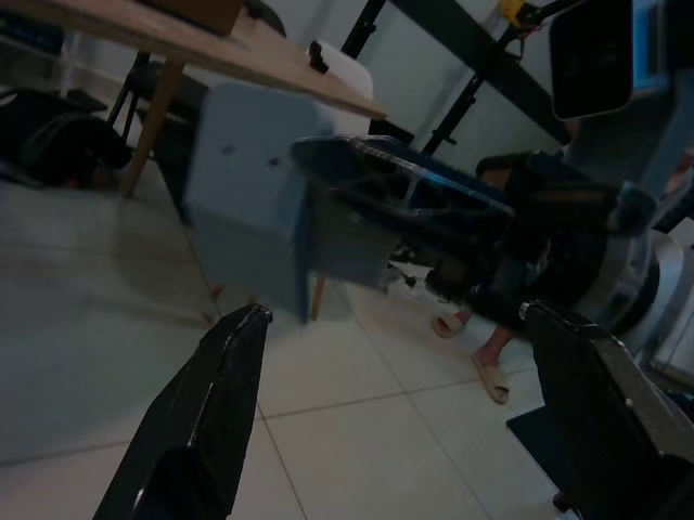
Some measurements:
Estimate the real-world distance between pixel <646, 194> and pixel <654, 364>. (Unit: centimeters) Number only. 7.3
Which is closest to the camera between pixel <644, 347> and pixel <630, 438>? pixel <630, 438>
Checking: how far is pixel <646, 194> from my camera right now? (Unit: centimeters) Number only. 12.6
Measure how far pixel <628, 256> and pixel <162, 455> are from each other. (Unit: centimeters) Number only. 15.3
Using depth, how far is pixel <630, 438> from pixel <644, 347>? (Unit: centimeters) Number only. 11.5
What's the depth to pixel <489, 277>? (Unit: centimeters) Number only. 15.0
Which is the far one, pixel <162, 455> or pixel <628, 256>? pixel <628, 256>
